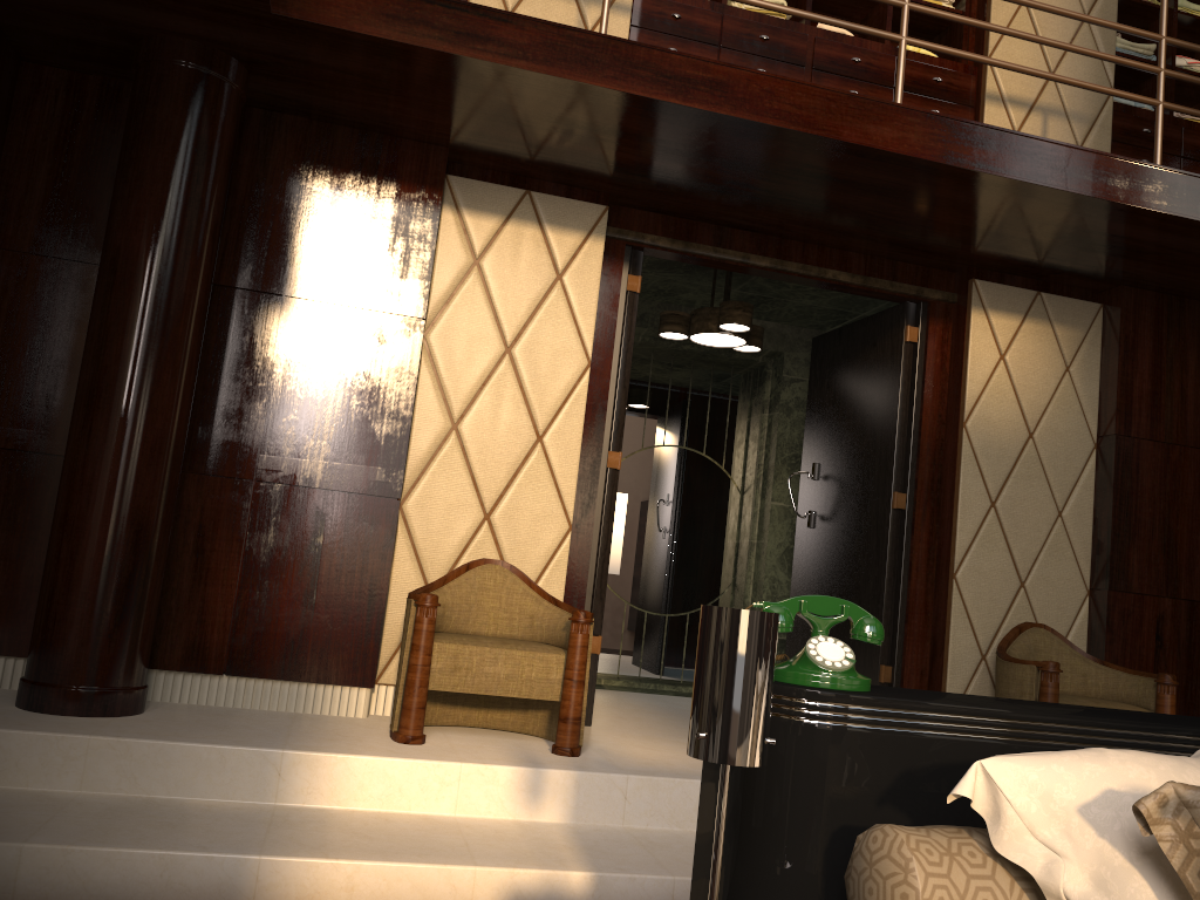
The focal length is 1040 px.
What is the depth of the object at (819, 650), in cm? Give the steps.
Endpoints: (752, 605), (869, 690)
Physical size ≈ 21.5 cm
Apparent size = √((869 - 752)² + (690 - 605)²) = 145 px
Distance = focal length × physical size / apparent size = 1040 × 21.5 / 145 = 154.2 cm
